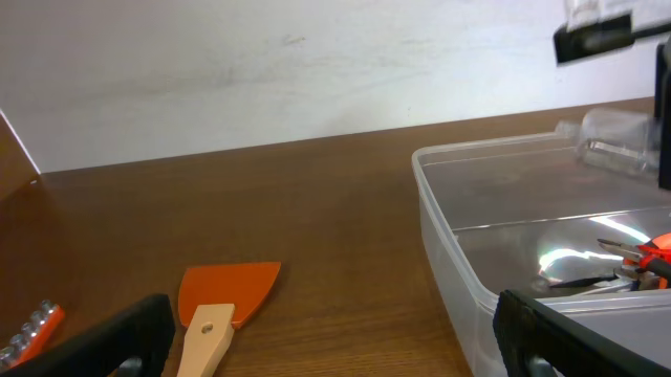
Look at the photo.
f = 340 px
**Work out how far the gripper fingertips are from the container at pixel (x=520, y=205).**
approximately 0.322 meters

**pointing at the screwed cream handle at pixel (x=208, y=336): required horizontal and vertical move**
left 0.102 meters, down 0.152 meters

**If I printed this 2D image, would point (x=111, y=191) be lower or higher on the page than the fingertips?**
higher

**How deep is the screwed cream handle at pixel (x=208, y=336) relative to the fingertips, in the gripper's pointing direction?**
approximately 0.119 meters

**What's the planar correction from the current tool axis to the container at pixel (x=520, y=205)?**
right 0.192 meters, down 0.098 meters

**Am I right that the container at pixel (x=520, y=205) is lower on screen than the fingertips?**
no

